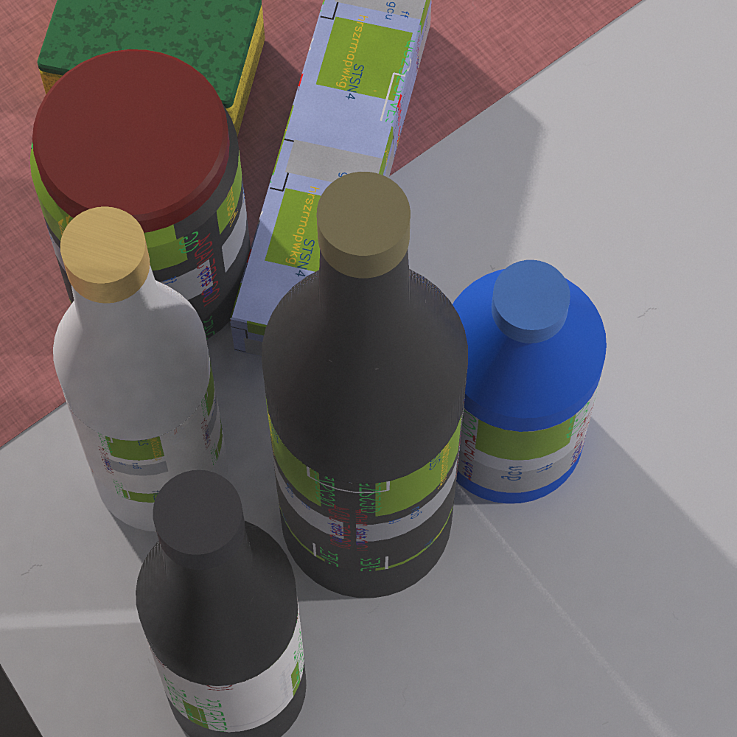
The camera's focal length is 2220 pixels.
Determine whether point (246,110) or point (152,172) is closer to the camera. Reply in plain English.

That would be point (152,172).

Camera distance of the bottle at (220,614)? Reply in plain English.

0.792 metres or so.

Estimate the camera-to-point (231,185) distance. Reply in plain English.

That's 0.917 metres.

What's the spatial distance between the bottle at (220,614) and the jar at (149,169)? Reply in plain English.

Best guess: 0.202 metres.

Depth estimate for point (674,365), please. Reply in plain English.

I'd say 1.012 metres.

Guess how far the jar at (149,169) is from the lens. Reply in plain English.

Maybe 0.898 metres.

